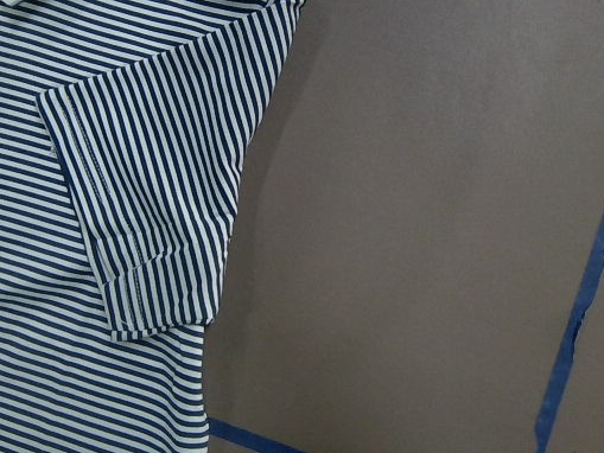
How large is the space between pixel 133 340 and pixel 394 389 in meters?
0.16

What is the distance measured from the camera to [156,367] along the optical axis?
0.33 meters

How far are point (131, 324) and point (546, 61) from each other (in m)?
0.30

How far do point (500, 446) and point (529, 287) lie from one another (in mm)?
95

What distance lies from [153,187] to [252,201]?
59 mm

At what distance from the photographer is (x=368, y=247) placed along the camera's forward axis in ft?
1.10

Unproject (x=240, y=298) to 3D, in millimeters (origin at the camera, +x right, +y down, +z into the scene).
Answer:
(-38, 44, 337)

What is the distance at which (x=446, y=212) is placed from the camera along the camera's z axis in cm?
33.4

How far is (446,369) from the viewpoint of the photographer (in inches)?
13.05

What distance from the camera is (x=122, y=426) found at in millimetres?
327

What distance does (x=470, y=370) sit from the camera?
1.086ft

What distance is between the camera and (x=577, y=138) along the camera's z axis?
0.33 m

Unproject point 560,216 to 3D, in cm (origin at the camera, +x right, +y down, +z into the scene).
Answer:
(15.6, -0.6, 33.2)

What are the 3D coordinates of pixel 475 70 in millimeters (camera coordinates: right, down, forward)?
(107, -96, 336)

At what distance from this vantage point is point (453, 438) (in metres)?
0.33

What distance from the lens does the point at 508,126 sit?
33.4 cm

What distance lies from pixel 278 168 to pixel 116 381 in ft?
0.52

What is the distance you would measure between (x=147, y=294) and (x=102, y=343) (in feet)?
0.14
